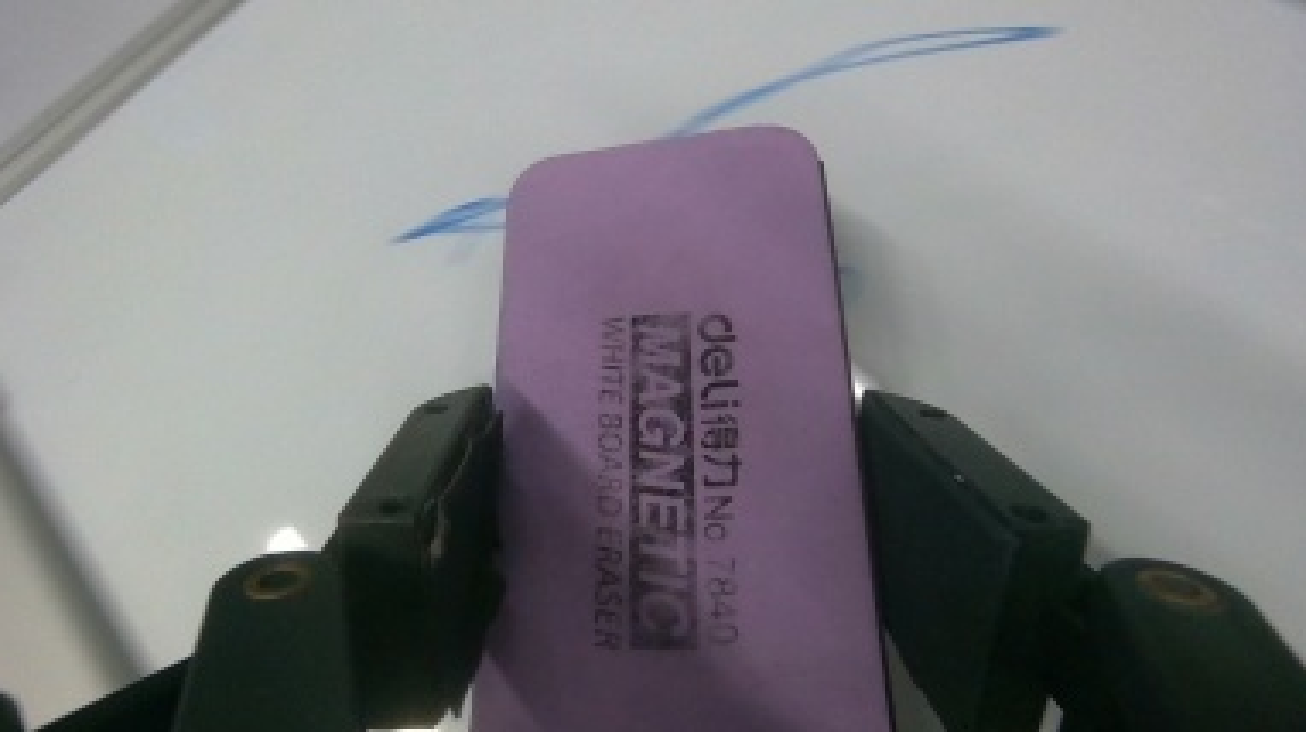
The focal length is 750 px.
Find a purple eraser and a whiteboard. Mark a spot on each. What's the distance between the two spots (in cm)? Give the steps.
Purple eraser: at (685, 692), depth ~ 7.7 cm
Whiteboard: at (206, 312), depth ~ 16.6 cm
Gap in the image plane ~ 11.0 cm
Depth gap = 16.6 - 7.7 = 8.9 cm
Straight-line distance = sqrt(gap in the image plane**2 + depth gap**2) = sqrt(11.0**2 + 8.9**2) = 14.1 cm
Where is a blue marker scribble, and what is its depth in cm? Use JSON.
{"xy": [466, 217], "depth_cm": 16.0}
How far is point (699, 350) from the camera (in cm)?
9.0
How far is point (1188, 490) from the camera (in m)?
0.110
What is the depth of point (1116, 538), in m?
0.110
